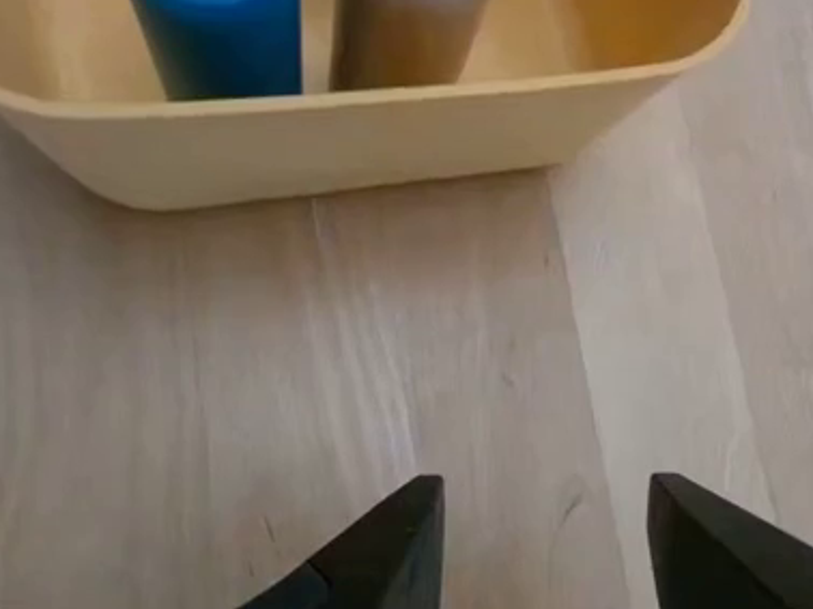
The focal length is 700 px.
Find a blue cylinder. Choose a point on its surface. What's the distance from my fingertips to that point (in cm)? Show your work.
Where the fingertips would meet: pixel (546, 499), depth ≈ 10.9 cm
Blue cylinder: pixel (226, 35), depth ≈ 11.6 cm
Ahead = object depth - fingertip depth = 11.6 - 10.9 = 0.7 cm
Right of the fingertips ≈ -5.3 cm
Down from the fingertips ≈ -7.6 cm
Total distance = √(ahead² + right² + down²) = √(0.7² + (-5.3)² + (-7.6)²) = 9.3 cm
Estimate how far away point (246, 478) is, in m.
0.156
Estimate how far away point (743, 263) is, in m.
0.200
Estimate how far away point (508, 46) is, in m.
0.190
